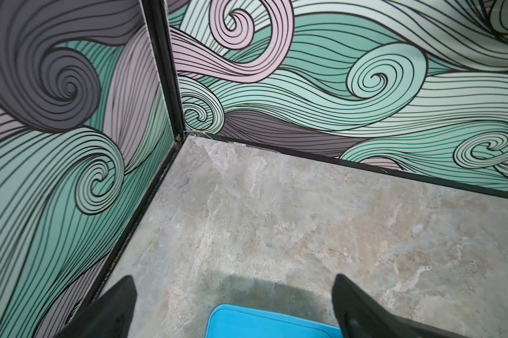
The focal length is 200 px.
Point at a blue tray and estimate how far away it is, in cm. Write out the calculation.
Pixel: (236, 324)
Edge pixels: (207, 323), (320, 323)
Size in the image = 320 − 207 = 113 px
Actual size ≈ 15.8 cm
Depth = focal length × actual size ÷ size in the image = 200 × 15.8 ÷ 113 = 28.0 cm
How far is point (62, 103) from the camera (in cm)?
26.7
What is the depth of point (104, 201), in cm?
37.1
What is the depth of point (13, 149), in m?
0.225
